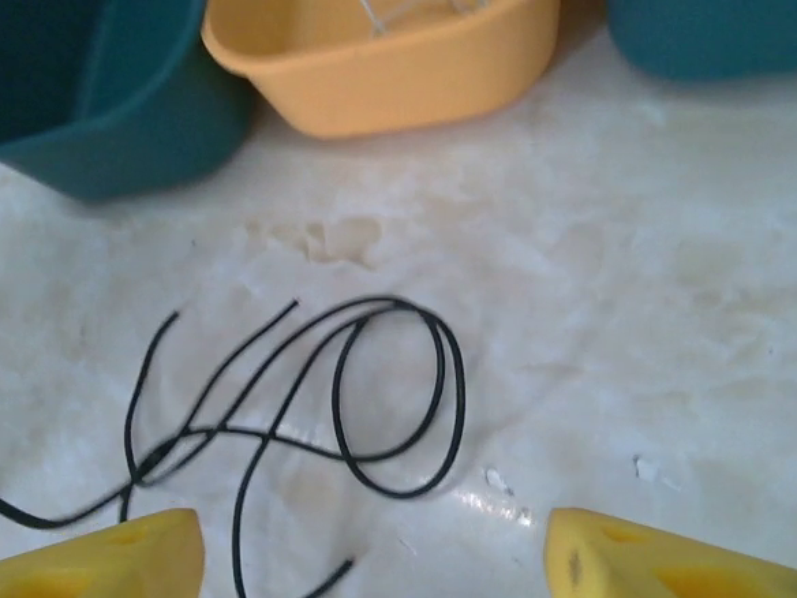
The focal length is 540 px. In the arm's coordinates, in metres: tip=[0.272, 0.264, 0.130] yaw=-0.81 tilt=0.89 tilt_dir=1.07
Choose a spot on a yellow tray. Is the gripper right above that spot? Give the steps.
Yellow tray: pixel (345, 67)
Spot straight below the gripper: (483, 541)
Gap right in the image ≈ -0.029 m
Gap up in the image ≈ 0.174 m
Image right, in the arm's axes = (cos(yaw), sin(yaw)) = (cos(-0.81), sin(-0.81)) = (0.689, -0.724)
Image up, in the arm's axes = (-sin(yaw), cos(yaw)) = (0.724, 0.689)
Move = gap right × image right + gap up × image up = -0.029 × (0.689, -0.724) + 0.174 × (0.724, 0.689) = (0.106, 0.141) m
New position = tip + move = (0.272, 0.264) + (0.106, 0.141) = (0.378, 0.405) m
Length of the move = √(0.106² + 0.141²) = 0.176 m
Lined up (within 0.02 m)? 0.176 ≥ 0.02, so no
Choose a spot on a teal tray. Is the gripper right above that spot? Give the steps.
Teal tray: pixel (103, 98)
Spot straight below the gripper: (483, 541)
Gap right in the image ≈ -0.224 m
Gap up in the image ≈ 0.272 m
Image right, in the arm's axes = (cos(yaw), sin(yaw)) = (cos(-0.81), sin(-0.81)) = (0.689, -0.724)
Image up, in the arm's axes = (-sin(yaw), cos(yaw)) = (0.724, 0.689)
Move = gap right × image right + gap up × image up = -0.224 × (0.689, -0.724) + 0.272 × (0.724, 0.689) = (0.043, 0.350) m
New position = tip + move = (0.272, 0.264) + (0.043, 0.350) = (0.315, 0.614) m
Length of the move = √(0.043² + 0.350²) = 0.353 m
Lined up (within 0.02 m)? 0.353 ≥ 0.02, so no
